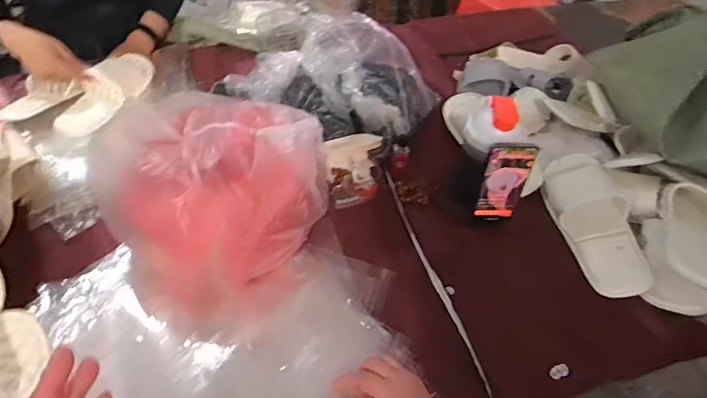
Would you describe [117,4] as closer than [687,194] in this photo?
No

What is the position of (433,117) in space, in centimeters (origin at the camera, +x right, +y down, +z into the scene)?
(17.9, -18.4, 98.1)

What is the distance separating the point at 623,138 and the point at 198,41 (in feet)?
3.304

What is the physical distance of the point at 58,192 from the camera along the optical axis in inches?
28.68

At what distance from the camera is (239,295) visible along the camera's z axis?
1.982ft

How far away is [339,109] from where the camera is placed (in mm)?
838

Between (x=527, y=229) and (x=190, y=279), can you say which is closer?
(x=190, y=279)

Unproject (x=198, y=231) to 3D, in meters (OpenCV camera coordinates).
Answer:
(-0.201, 0.043, 0.567)

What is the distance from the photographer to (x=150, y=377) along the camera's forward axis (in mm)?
556

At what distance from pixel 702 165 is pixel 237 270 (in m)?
0.855

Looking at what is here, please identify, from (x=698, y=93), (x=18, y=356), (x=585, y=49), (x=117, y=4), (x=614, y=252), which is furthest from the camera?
(x=585, y=49)

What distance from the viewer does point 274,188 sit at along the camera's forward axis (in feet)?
1.961

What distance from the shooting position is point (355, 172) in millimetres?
777

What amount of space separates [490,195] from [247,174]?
404mm

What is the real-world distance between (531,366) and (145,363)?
1.714 ft

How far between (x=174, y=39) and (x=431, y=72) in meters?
0.699

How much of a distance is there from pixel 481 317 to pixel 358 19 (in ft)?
2.033

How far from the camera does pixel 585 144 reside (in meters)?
0.897

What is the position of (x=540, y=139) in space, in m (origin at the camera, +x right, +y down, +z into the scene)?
(0.385, -0.122, 0.901)

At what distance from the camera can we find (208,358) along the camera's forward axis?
54.5 centimetres

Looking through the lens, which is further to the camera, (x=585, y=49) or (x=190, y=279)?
(x=585, y=49)

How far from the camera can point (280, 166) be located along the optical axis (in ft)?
1.995

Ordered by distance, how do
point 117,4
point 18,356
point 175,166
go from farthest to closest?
point 117,4
point 175,166
point 18,356
